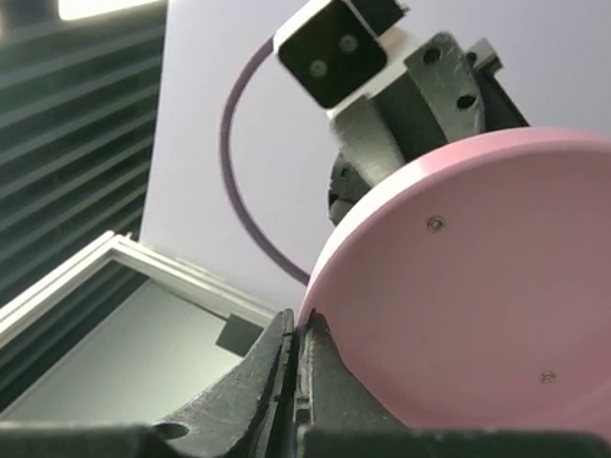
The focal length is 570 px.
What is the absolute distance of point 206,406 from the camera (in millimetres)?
84

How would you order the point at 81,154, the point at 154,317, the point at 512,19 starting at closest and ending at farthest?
the point at 512,19
the point at 81,154
the point at 154,317

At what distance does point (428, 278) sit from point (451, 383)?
41 mm

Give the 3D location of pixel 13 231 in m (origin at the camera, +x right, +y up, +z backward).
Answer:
(-1.349, -0.011, -2.643)

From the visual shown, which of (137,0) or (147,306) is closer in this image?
(137,0)

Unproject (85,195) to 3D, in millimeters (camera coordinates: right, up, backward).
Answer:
(-1166, 178, -3044)

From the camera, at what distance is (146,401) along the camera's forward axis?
3.172 meters

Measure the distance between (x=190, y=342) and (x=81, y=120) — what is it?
1.496m

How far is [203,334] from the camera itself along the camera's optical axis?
359.2cm

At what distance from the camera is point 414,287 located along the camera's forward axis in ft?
0.504

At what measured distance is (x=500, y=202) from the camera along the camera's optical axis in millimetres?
140

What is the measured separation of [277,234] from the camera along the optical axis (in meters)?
0.877

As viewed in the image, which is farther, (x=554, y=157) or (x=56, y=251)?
(x=56, y=251)

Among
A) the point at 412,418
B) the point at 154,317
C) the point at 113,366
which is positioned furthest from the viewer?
the point at 154,317

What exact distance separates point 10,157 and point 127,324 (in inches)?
56.82

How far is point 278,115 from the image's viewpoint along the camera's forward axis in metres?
0.782

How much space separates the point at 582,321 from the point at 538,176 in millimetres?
52

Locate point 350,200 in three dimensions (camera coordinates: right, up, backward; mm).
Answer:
(27, 16, -333)

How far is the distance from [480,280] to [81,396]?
337.4 cm

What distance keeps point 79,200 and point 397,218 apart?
312.3 centimetres

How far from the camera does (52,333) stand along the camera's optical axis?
3.161m

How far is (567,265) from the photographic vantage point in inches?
5.98

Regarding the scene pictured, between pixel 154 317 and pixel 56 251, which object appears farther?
pixel 154 317
